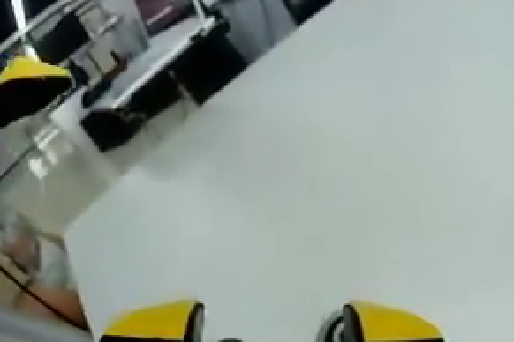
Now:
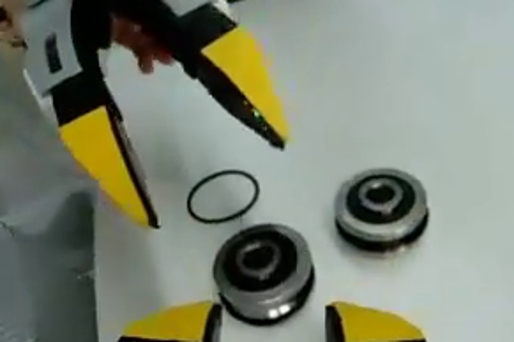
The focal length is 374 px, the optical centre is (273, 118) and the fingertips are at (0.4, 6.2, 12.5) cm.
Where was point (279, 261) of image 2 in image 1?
out of view
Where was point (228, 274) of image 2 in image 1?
out of view
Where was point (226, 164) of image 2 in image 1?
[216, 334]
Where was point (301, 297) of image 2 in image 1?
out of view
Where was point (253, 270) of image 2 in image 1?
out of view
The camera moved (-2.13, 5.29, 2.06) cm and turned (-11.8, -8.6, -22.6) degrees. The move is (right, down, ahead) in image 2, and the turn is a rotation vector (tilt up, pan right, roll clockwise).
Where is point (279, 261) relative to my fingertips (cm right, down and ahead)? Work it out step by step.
In image 1: out of view, so can't triangulate
Depth ≈ 14.2 cm
Right of the camera ≈ 0.3 cm
Down from the camera ≈ 5.8 cm
From the fingertips = (right, down, depth) - fingertips = (0.3, 5.8, 14.2) - (0.4, 6.2, 12.5) = (-0.1, -0.4, 1.7) cm
Would closing now pinch that exact spot? no
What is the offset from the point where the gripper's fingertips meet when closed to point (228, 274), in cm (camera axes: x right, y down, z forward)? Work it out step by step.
In image 1: out of view, so can't triangulate
Depth ≈ 14.2 cm
Right of the camera ≈ -1.8 cm
Down from the camera ≈ 6.3 cm
From the fingertips = (right, down, depth) - fingertips = (-1.8, 6.3, 14.2) - (0.4, 6.2, 12.5) = (-2.2, 0.1, 1.7) cm
Would closing now pinch that exact spot? no
